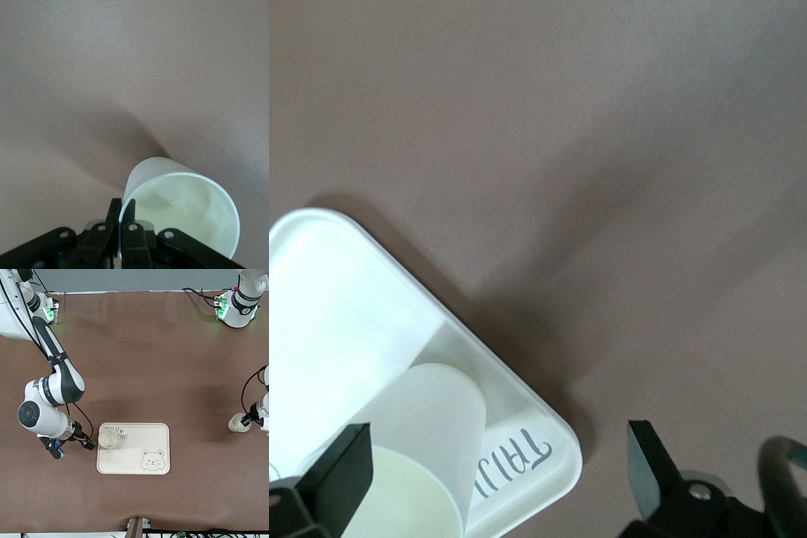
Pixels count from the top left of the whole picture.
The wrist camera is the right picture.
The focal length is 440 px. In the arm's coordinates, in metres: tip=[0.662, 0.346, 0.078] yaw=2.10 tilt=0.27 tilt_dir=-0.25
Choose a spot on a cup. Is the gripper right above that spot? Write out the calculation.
Cup: pixel (424, 449)
Going straight down, the gripper lands at: (534, 336)
Error right in the image ≈ -0.031 m
Error up in the image ≈ -0.013 m
Image right, in the arm's axes = (cos(yaw), sin(yaw)) = (cos(2.10), sin(2.10)) = (-0.505, 0.863)
Image up, in the arm's axes = (-sin(yaw), cos(yaw)) = (-0.863, -0.505)
Move = error right * image right + error up * image up = -0.031 * (-0.505, 0.863) + (-0.013) * (-0.863, -0.505) = (0.027, -0.020) m
Target = tip + move = (0.662, 0.346) + (0.027, -0.020) = (0.689, 0.326) m
Length of the move = sqrt(0.027^2 + (-0.020)^2) = 0.034 m
Lined up (within 0.02 m)? 0.034 >= 0.02, so no
